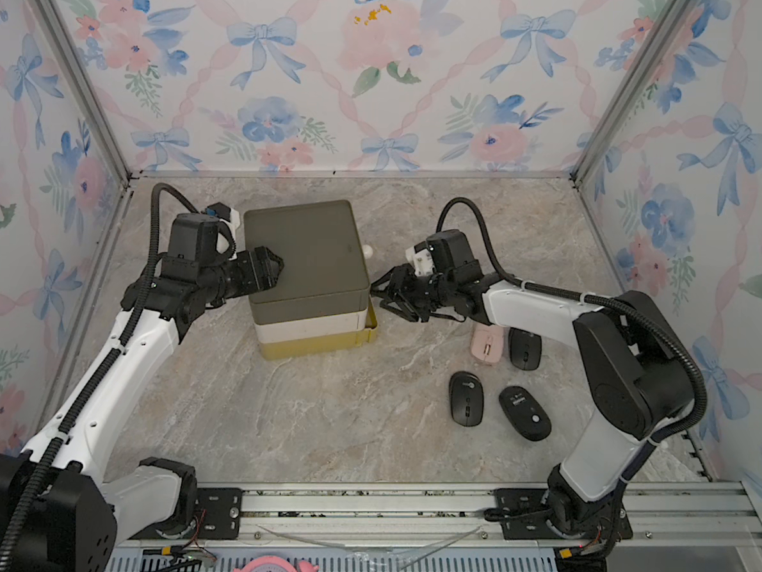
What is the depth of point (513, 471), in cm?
80.6
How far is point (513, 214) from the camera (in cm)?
116.1
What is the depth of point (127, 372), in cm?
48.4
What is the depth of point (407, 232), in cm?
112.6
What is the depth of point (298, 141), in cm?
119.9
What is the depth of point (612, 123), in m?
1.110
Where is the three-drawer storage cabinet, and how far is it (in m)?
(320, 299), 0.773 m
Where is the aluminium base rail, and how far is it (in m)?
(685, 515), 0.776 m
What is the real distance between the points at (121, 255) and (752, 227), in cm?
119.5
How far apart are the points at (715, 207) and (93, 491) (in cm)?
101.7
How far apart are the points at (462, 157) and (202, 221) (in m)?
0.820
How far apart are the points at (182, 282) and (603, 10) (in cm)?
94.1
